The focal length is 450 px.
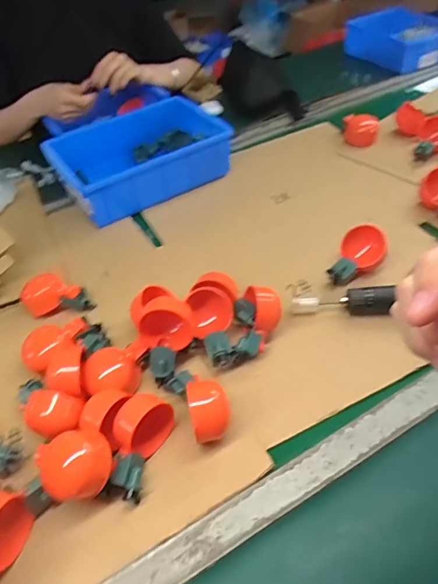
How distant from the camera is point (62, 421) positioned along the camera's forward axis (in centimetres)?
46.8

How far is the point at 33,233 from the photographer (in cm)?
79.3

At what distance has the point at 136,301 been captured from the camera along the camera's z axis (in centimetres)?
56.0

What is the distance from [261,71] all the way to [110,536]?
977 mm

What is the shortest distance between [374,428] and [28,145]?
1.025 m

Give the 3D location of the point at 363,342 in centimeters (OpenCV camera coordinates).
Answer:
(17.9, 6.3, 56.1)

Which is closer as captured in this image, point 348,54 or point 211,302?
point 211,302

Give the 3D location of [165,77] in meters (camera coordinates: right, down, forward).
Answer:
(-0.120, -0.484, 1.022)

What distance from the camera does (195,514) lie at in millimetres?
430

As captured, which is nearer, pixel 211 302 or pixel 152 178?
pixel 211 302

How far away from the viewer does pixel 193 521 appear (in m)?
0.426

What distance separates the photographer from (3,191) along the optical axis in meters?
0.828

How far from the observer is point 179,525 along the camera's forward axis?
427 millimetres

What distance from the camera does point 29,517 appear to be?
42.8 centimetres

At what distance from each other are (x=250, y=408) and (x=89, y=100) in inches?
28.53

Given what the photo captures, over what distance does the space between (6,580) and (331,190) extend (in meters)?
0.706

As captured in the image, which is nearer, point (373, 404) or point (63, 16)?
point (373, 404)

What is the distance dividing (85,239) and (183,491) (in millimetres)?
470

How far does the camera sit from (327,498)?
1.430 feet

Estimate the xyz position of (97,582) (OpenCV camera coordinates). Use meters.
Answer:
(-0.109, 0.260, 0.406)

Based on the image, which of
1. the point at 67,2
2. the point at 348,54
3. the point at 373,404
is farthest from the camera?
the point at 348,54

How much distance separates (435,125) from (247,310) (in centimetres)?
58.7

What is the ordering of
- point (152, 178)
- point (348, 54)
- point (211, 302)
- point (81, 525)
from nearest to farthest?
1. point (81, 525)
2. point (211, 302)
3. point (152, 178)
4. point (348, 54)
